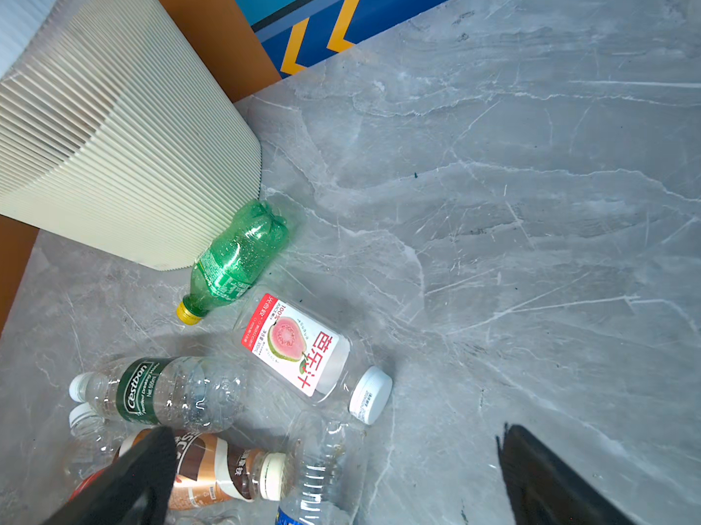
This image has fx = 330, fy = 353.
### How far forward along the tool axis does the green-labelled bottle sit relative to the gripper's fingertips? No need to be exact.
about 252 mm

### Should the hand be moved left or right to match up with the cream ribbed bin at (107, 147)?
left

### how far left-right is the green-labelled bottle relative to the hand
No need to be exact.
left: 97 mm

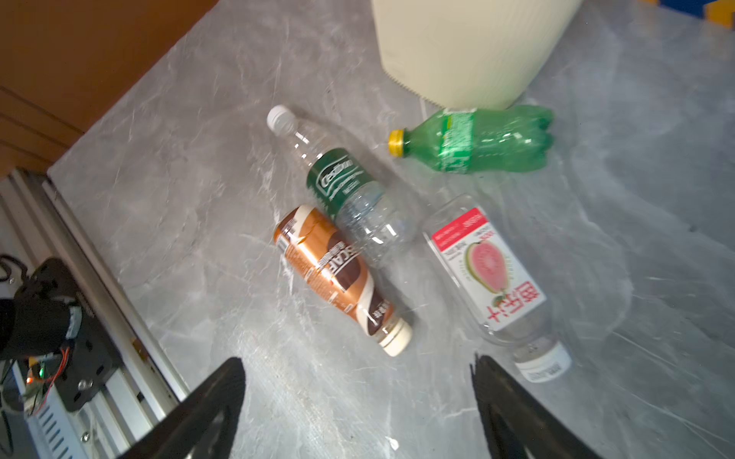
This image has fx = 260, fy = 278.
### How far forward along the tool axis does the green-labelled bottle sit relative to the gripper's fingertips? No need to be exact.
about 202 mm

### Should the hand be moved left or right to match up with the green-labelled bottle?
right

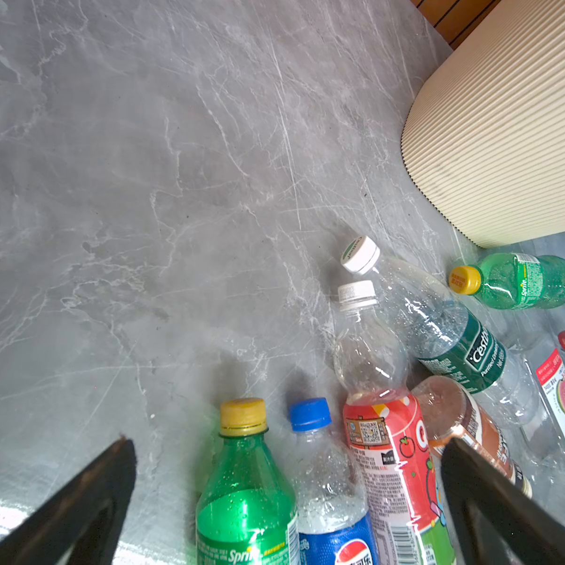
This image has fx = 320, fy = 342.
### How far forward along the tool axis does the green bottle at (515, 281) sit relative to the gripper's fingertips? No need to be exact.
about 245 mm

### Should the hand be moved left or right to match up with the green bottle at (515, 281)?
right

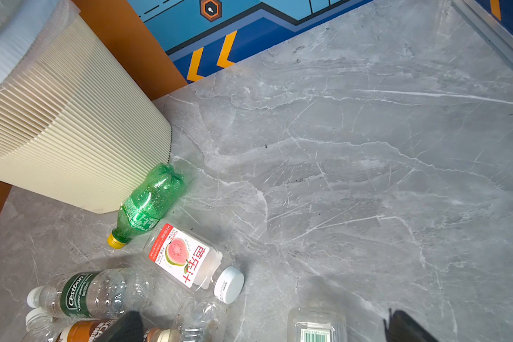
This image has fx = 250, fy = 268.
### How far forward along the tool axis does the cream ribbed bin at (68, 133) sit relative to the gripper's fingertips? No need to be exact.
about 267 mm

### Should the hand be moved left or right to match up with the cream ribbed bin?
left

